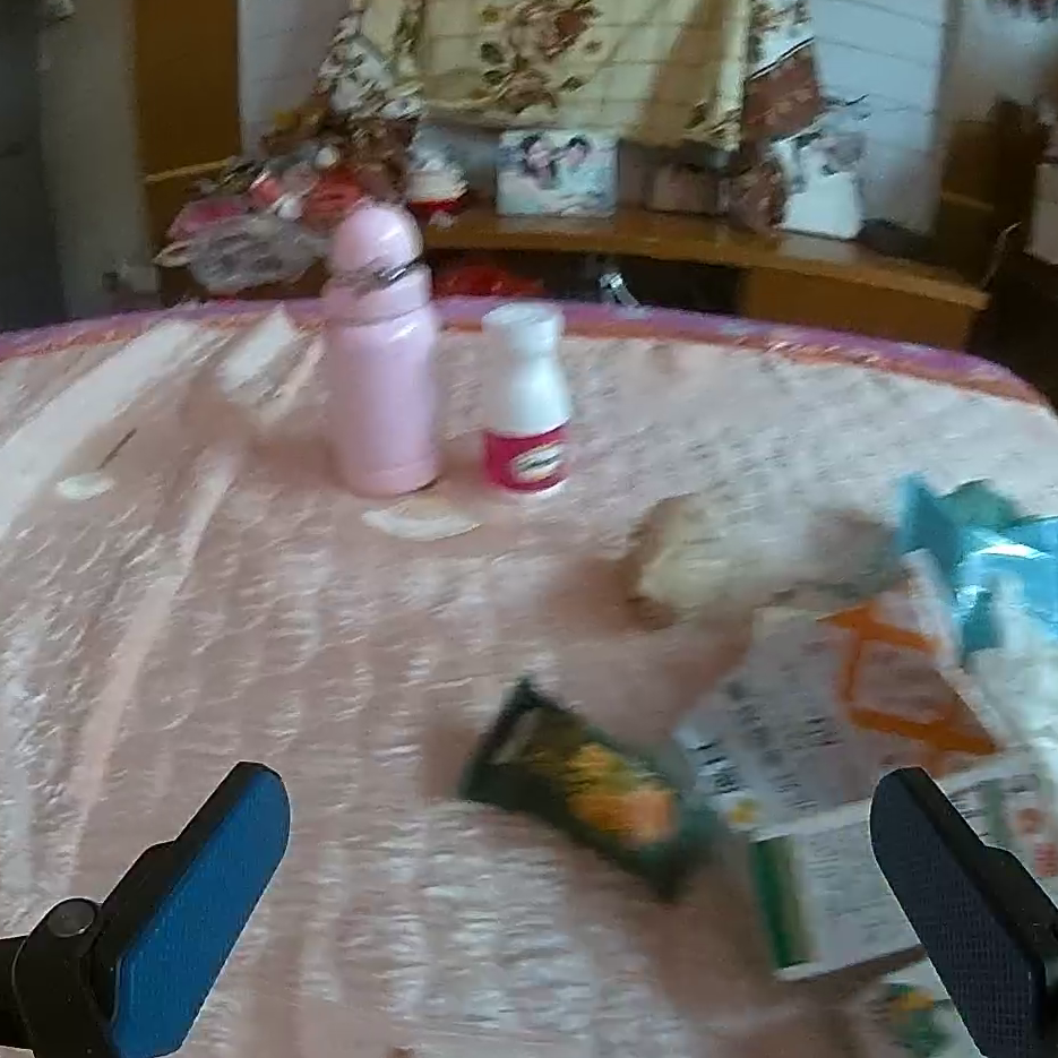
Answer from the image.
further back: the white bottle near <525, 401> or the dark green wrapper: The white bottle.
measured depth of the pink bottle near <378, 355>: 0.351 metres.
the white bottle near <525, 401> real-world length: 0.107 metres.
true width of the white bottle near <525, 401>: 0.049 metres.
